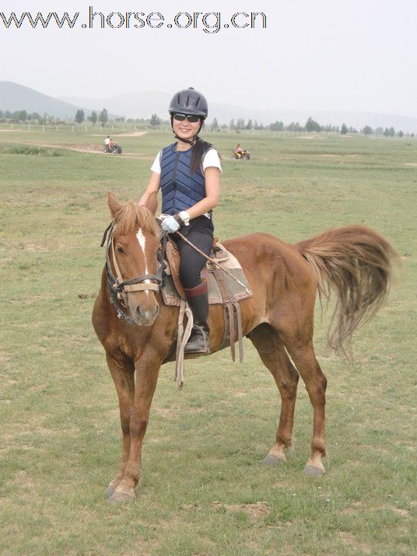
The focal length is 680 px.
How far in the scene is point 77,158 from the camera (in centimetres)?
3787

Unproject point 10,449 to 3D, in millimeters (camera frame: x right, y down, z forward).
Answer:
(-1843, 1600, 6333)

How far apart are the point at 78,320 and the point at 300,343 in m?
5.38

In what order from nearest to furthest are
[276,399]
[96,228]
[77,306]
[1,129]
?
[276,399], [77,306], [96,228], [1,129]

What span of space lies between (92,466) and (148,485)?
25.4 inches

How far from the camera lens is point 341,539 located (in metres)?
4.92

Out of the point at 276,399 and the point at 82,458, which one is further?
the point at 276,399

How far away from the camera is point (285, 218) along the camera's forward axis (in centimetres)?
2094

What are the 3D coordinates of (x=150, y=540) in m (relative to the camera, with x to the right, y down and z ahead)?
(-0.41, 1.86, 4.82)

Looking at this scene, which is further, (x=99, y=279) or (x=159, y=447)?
(x=99, y=279)

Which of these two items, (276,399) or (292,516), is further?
(276,399)

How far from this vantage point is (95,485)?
18.6 feet

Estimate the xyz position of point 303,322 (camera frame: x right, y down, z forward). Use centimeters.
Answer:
(89, 42, 639)

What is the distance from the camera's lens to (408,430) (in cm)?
699

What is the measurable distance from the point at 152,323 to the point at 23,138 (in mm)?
58002

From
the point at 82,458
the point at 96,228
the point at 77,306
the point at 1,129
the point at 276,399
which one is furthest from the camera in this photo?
the point at 1,129

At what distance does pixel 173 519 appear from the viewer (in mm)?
5161

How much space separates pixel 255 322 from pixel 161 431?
5.32 feet

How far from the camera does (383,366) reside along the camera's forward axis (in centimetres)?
911

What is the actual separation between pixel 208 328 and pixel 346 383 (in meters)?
3.29

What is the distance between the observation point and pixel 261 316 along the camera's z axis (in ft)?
20.8

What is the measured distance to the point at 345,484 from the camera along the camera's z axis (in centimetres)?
579

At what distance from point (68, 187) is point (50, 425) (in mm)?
19436
